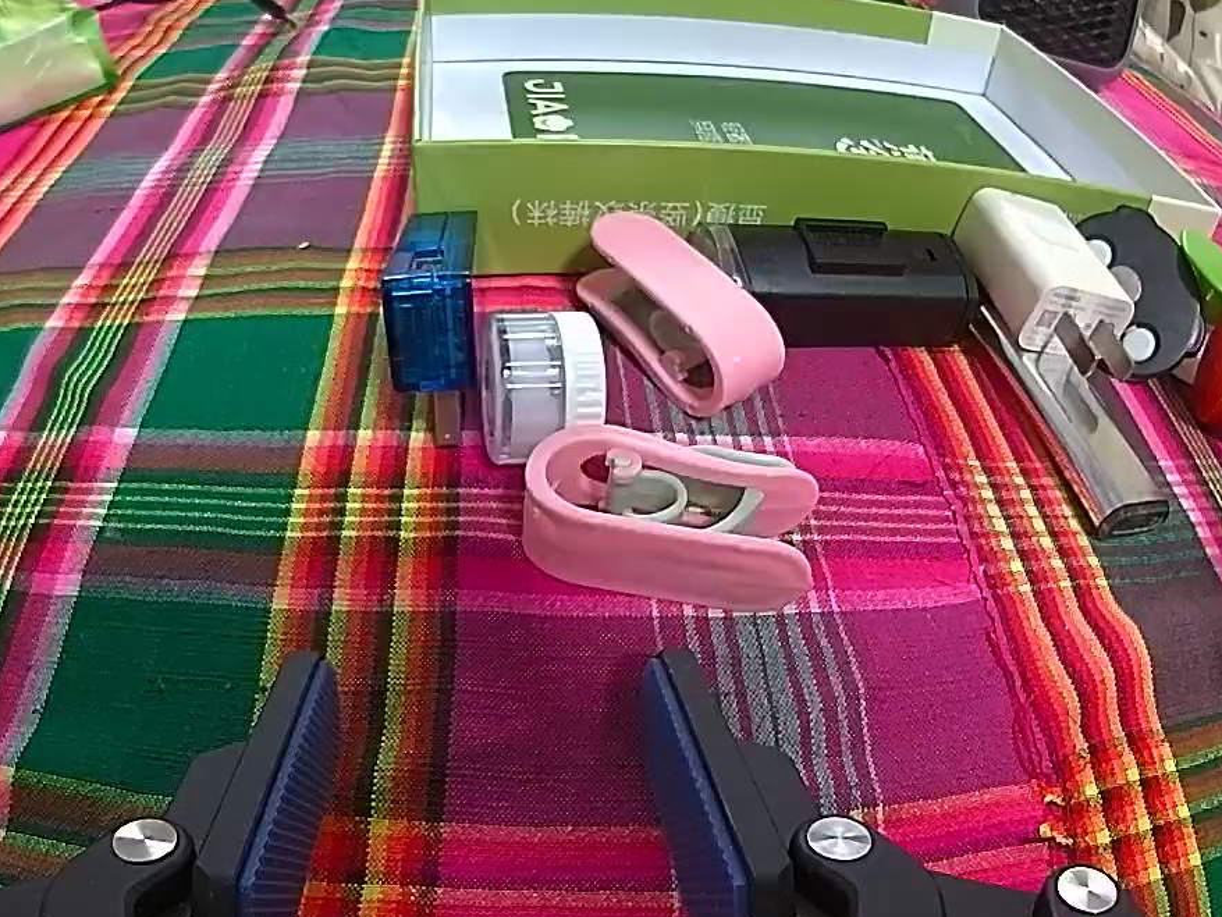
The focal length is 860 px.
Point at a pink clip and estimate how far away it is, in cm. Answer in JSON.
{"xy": [685, 323], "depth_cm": 15.7}
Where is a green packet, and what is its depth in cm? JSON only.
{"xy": [28, 53], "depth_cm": 26.6}
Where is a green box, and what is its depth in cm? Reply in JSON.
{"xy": [561, 98], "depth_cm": 27.0}
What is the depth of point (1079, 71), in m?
0.324
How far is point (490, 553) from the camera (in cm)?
14.5
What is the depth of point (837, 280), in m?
0.172
